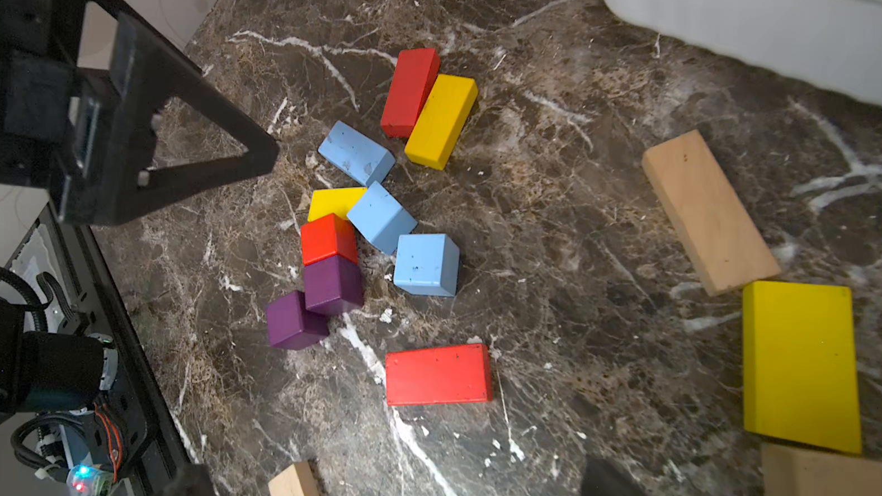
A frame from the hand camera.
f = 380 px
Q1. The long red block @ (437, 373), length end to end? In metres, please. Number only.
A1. 0.062

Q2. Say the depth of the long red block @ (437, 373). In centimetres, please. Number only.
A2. 21.5

